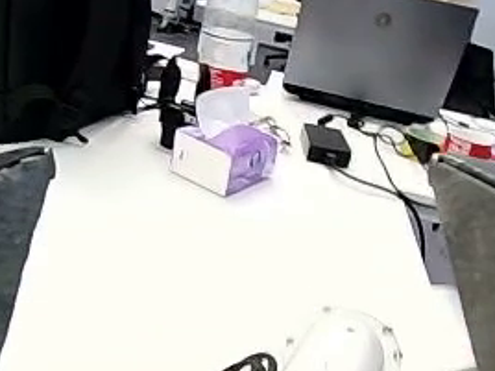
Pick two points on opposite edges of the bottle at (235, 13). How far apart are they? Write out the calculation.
True size ≈ 7.3 cm
Edge pixels: (205, 10), (255, 15)
Apparent size = √((255 - 205)² + (15 - 10)²) = 50 px
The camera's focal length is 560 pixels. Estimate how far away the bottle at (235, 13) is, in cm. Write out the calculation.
Distance = focal length × true size / apparent size = 560 × 7.3 / 50 = 81.8 cm
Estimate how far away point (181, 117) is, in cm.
76.5
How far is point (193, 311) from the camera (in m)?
0.474
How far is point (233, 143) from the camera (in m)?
0.684
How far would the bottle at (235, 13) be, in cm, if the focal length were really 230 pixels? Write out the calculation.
Distance = focal length × true size / apparent size = 230 × 7.3 / 50 = 33.6 cm
